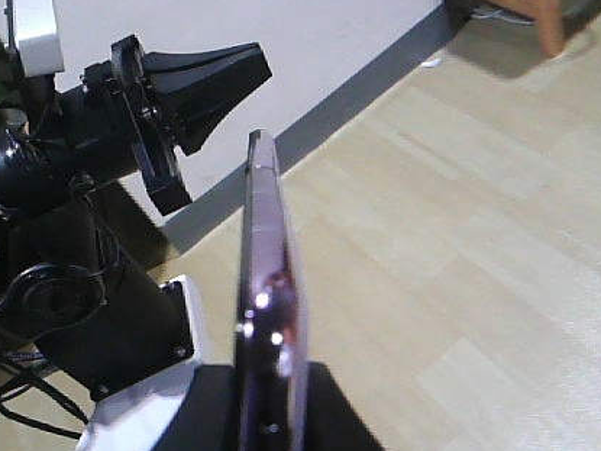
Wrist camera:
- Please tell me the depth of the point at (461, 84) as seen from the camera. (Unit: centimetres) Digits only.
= 179.8
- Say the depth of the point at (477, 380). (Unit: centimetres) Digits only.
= 129.8
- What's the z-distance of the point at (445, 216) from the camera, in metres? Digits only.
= 1.561
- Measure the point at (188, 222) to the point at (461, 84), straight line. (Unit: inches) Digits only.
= 29.5
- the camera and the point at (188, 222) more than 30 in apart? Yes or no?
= Yes
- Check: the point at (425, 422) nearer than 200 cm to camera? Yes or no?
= Yes
